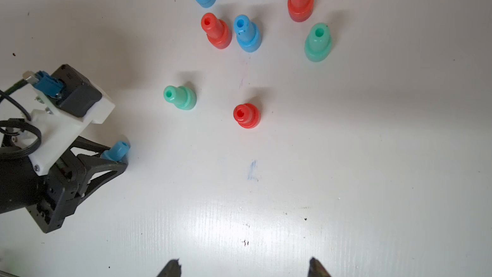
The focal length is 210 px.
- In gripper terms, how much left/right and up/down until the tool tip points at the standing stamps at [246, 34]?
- 0.1 centimeters to the right, 9.3 centimeters up.
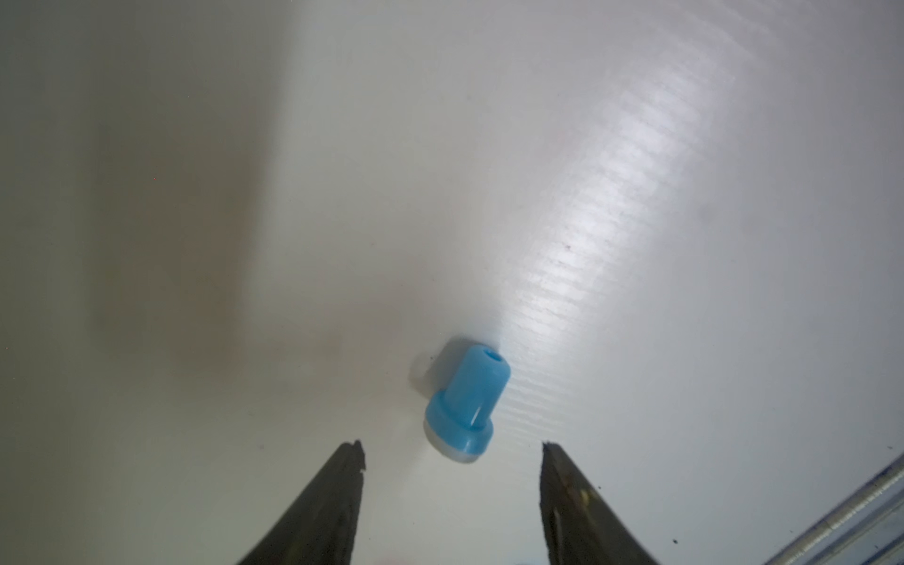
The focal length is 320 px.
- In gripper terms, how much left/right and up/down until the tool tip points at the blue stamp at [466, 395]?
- 0.6 centimeters to the right, 0.5 centimeters up.
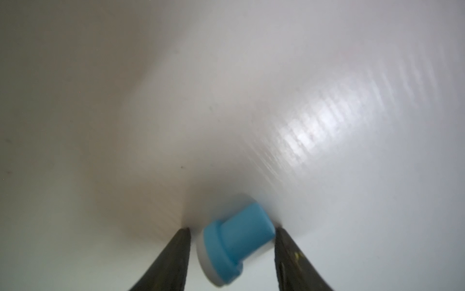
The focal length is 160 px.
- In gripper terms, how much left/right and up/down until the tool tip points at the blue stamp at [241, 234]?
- 0.5 centimeters to the right, 1.7 centimeters up.
